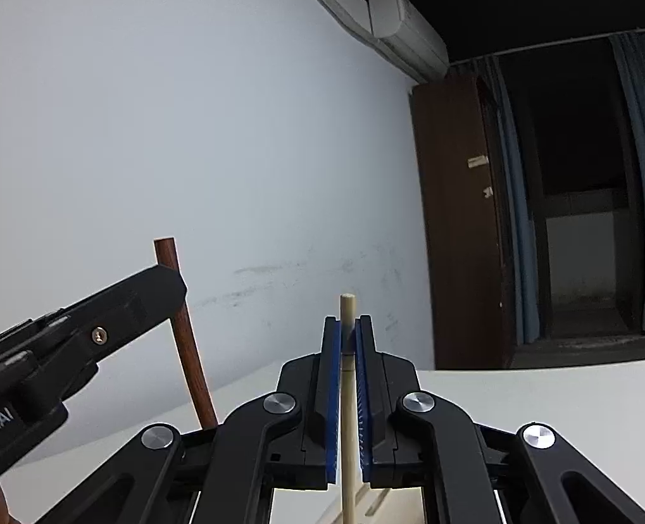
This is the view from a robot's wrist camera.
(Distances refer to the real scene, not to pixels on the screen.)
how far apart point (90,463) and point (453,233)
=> 87.3 in
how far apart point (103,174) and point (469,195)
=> 79.1 in
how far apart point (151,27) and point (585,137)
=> 129.7 in
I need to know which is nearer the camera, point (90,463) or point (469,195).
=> point (90,463)
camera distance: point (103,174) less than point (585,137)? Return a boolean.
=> true
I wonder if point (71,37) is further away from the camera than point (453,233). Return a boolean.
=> false
